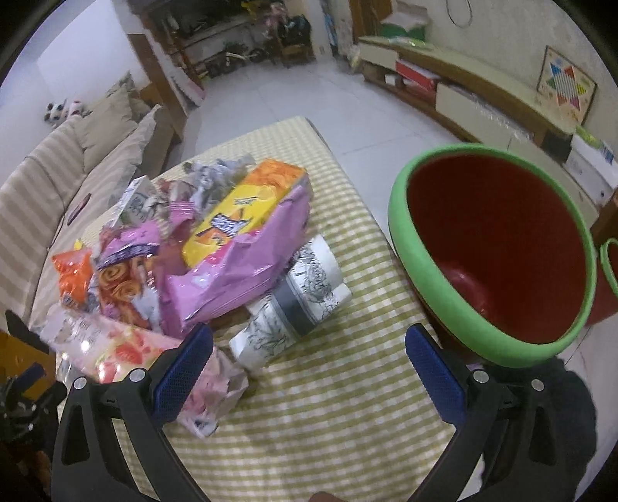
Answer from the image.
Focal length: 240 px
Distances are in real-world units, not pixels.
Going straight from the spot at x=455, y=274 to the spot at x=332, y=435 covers 33.5 cm.
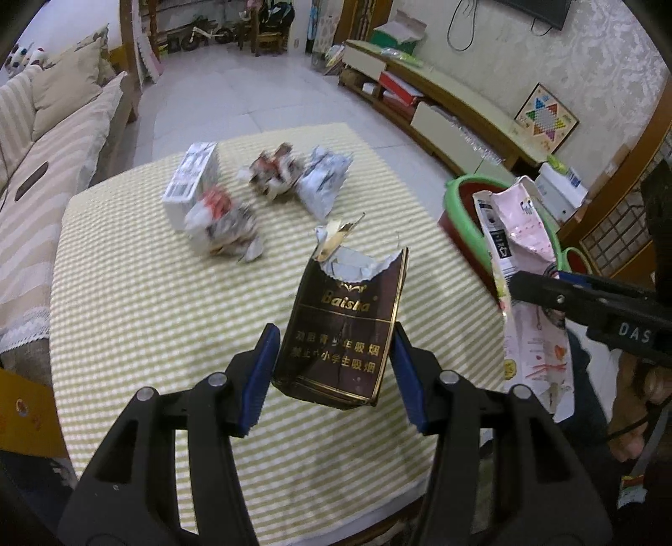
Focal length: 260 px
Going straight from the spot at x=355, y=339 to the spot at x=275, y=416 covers 13.8 cm.
